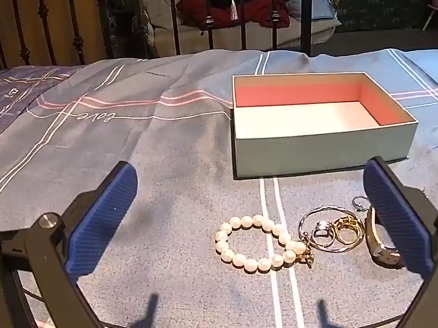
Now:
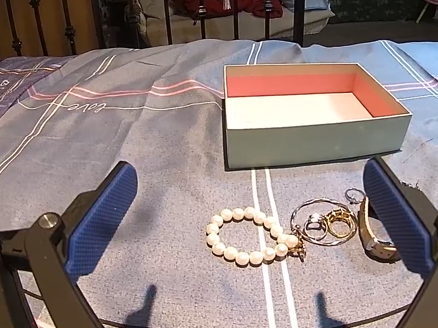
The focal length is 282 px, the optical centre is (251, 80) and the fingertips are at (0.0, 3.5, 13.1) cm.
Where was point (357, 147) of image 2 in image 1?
[363, 155]
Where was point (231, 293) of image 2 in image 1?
[239, 298]
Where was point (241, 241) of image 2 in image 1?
[250, 248]
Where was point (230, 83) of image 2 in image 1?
[238, 93]
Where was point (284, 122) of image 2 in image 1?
[292, 131]
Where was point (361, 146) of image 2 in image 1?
[368, 154]
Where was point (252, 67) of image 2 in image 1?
[260, 78]
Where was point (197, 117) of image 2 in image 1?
[205, 127]
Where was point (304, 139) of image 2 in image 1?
[311, 148]
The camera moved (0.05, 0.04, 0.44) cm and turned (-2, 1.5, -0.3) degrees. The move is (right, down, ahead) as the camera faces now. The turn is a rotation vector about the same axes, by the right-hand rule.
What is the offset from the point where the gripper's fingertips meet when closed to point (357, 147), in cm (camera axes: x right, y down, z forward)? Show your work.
Same point in image 1: (363, 155)
Lens distortion: too large to triangulate
Estimated depth ~ 27.1 cm
Right of the camera ~ 10.9 cm
Down from the camera ~ 6.9 cm
Offset = (right, down, depth) - fingertips = (10.9, 6.9, 27.1) - (0.0, 3.5, 13.1) = (10.9, 3.4, 14.0) cm
Would closing now pinch that exact spot? no
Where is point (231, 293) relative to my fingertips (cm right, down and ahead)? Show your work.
Same point in image 1: (239, 298)
Lens distortion: too large to triangulate
Estimated depth ~ 14.4 cm
Right of the camera ~ -1.3 cm
Down from the camera ~ 13.8 cm
Offset = (right, down, depth) - fingertips = (-1.3, 13.8, 14.4) - (0.0, 3.5, 13.1) = (-1.3, 10.3, 1.3) cm
Would closing now pinch that exact spot? no
